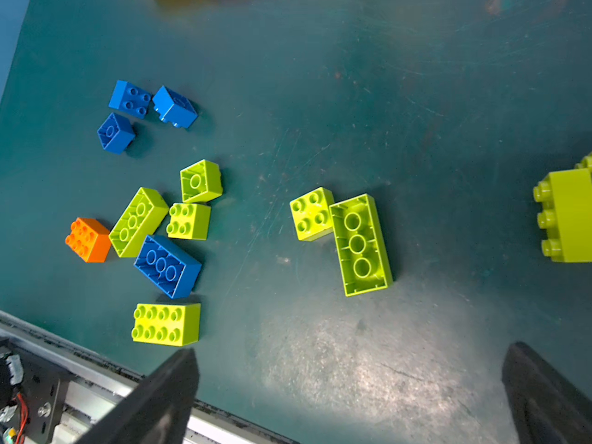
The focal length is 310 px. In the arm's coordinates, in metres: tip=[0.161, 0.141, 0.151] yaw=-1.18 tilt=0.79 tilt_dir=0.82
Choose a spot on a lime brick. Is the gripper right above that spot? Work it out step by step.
Lime brick: pixel (361, 244)
Where the gripper would land: (413, 307)
Offset right in the picture ≈ -0.034 m
Offset up in the picture ≈ 0.042 m
Picture right, in the arm's axes = (cos(yaw), sin(yaw)) = (cos(-1.18), sin(-1.18)) = (0.381, -0.925)
Picture up, in the arm's axes = (-sin(yaw), cos(yaw)) = (0.925, 0.381)
Move = offset right × picture right + offset up × picture up = -0.034 × (0.381, -0.925) + 0.042 × (0.925, 0.381) = (0.026, 0.047) m
New position = tip + move = (0.161, 0.141) + (0.026, 0.047) = (0.187, 0.188) m
Distance to move = √(0.026² + 0.047²) = 0.054 m
Lined up (within 0.02 m)? 0.054 ≥ 0.02, so no
